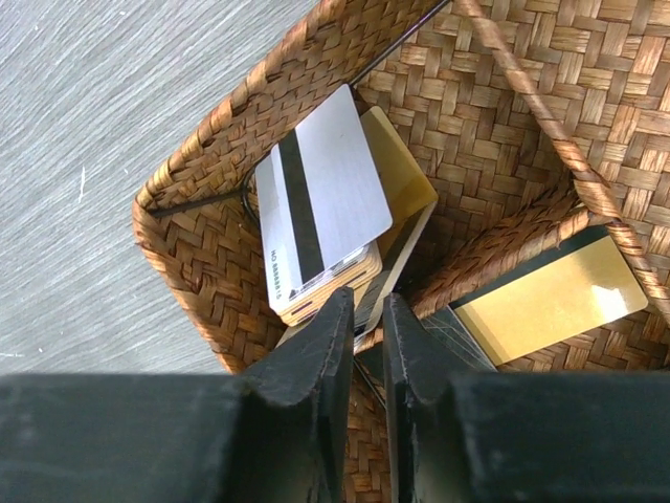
Give me the depth of the point at (202, 100).
Answer: 25.8 centimeters.
Which is the closer of the two, the point at (366, 244) or the point at (22, 134)?
Answer: The point at (366, 244).
Hey, which is nearer the camera, the point at (430, 181) or the point at (335, 38)?
Answer: The point at (335, 38).
distance camera the point at (367, 60)
Answer: 20.0 centimeters.
In three-dimensional space, how far apart are the point at (367, 60) and the point at (22, 134)?
Answer: 25.7 centimeters.
Would the point at (187, 337) be more than 10 centimeters from the camera in this shot? (yes/no)
Answer: Yes.
How much distance lies between the point at (430, 181) and the point at (187, 337), point to point?
Answer: 19.7 centimeters.
